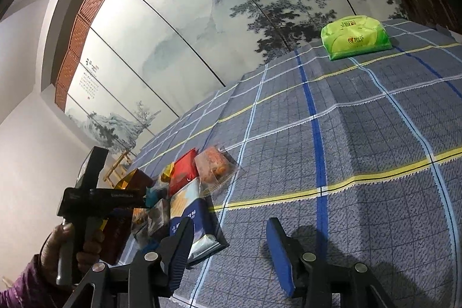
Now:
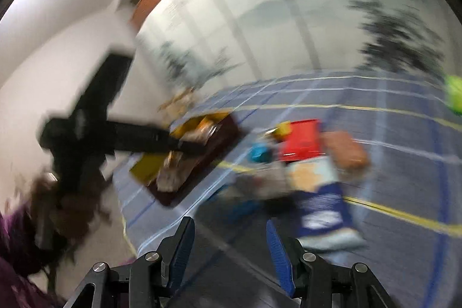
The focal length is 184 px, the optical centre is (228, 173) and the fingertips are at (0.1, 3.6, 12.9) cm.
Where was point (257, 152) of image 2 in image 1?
[148, 198]
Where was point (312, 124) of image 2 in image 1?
[190, 154]
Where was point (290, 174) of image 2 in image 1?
[170, 207]
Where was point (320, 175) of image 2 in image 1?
[188, 197]
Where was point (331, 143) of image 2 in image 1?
[199, 164]
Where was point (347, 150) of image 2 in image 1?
[207, 166]
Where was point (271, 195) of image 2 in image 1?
[154, 230]
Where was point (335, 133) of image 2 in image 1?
[201, 154]
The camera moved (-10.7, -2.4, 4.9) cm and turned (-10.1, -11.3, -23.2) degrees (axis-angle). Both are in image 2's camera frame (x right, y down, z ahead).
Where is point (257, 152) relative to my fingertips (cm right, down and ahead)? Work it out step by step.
Same point in image 1: (148, 198)
Lens distortion: too large to triangulate
Depth by eye ≈ 25.3 cm
Right of the camera = (x - centre x) · depth / focal length = (257 - 228) · 25.3 / 184 = 4.0 cm
Down from the camera = (y - centre y) · depth / focal length = (152 - 173) · 25.3 / 184 = -2.9 cm
From the fingertips = (right, down, depth) - fingertips = (4.0, -2.9, 25.3) - (0.1, 3.6, 12.9) = (3.9, -6.5, 12.4) cm
If I closed now, would that point be between the fingertips? no
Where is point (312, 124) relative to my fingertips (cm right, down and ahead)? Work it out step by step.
Same point in image 1: (190, 154)
Lens distortion: too large to triangulate
Depth by eye ≈ 27.3 cm
Right of the camera ≈ 13.7 cm
Down from the camera ≈ -8.0 cm
From the fingertips = (right, down, depth) - fingertips = (13.7, -8.0, 27.3) - (0.1, 3.6, 12.9) = (13.6, -11.6, 14.4) cm
If I closed now, would that point be between the fingertips? no
